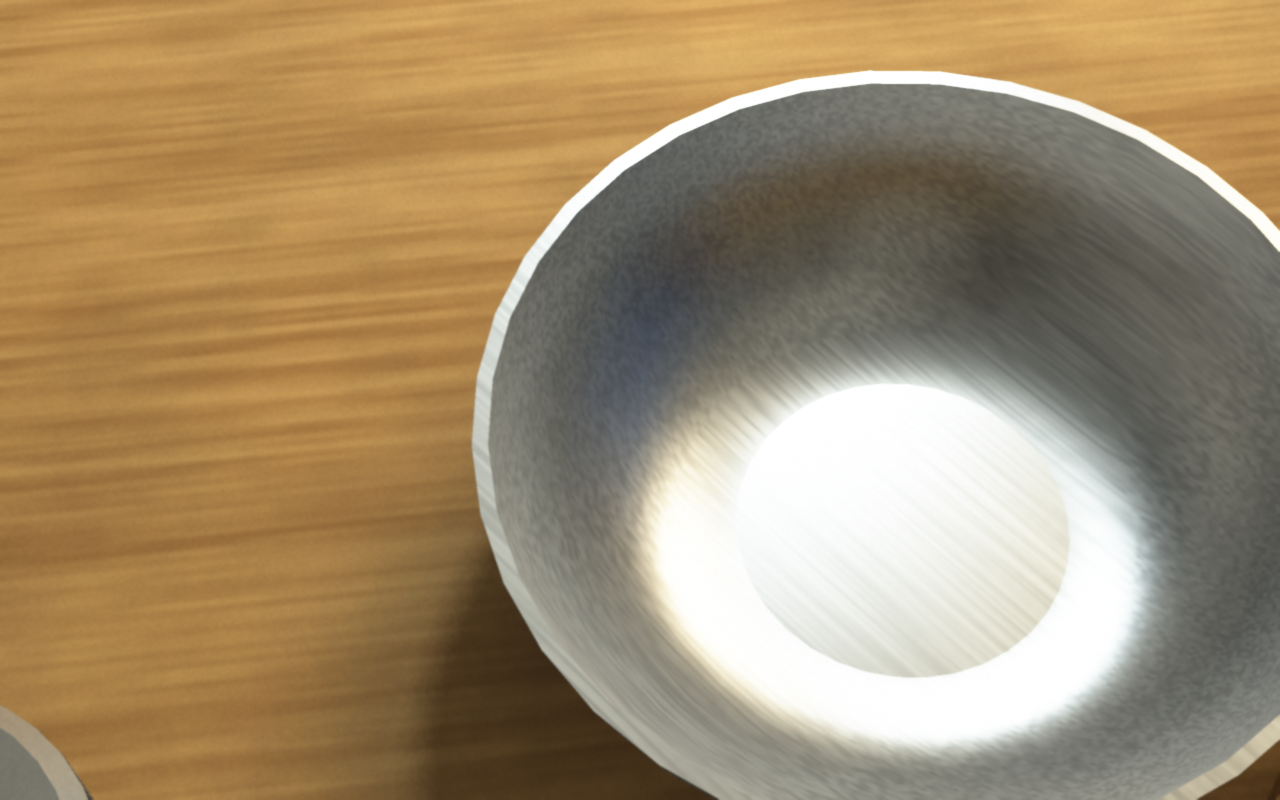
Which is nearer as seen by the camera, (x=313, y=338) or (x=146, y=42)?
(x=313, y=338)

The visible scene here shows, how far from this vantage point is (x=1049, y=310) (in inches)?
16.65

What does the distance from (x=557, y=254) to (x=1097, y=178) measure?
0.115 metres

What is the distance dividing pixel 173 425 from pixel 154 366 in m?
0.016

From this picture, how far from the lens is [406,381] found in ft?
1.409

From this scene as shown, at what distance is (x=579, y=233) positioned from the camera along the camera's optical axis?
398 mm

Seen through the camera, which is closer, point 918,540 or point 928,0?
point 918,540

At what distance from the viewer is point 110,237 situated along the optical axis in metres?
0.451

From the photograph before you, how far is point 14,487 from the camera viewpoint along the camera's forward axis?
417 millimetres

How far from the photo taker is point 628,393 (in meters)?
0.410

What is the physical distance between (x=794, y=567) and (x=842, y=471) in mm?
25

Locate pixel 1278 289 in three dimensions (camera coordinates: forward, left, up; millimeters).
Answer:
(391, -126, 22)

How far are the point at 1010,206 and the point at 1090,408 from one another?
0.046m

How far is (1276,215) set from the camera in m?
0.451

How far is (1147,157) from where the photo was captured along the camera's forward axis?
15.90 inches

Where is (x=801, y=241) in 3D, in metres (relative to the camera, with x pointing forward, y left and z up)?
(0.426, -0.035, 0.034)

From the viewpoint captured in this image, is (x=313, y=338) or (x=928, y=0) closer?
(x=313, y=338)
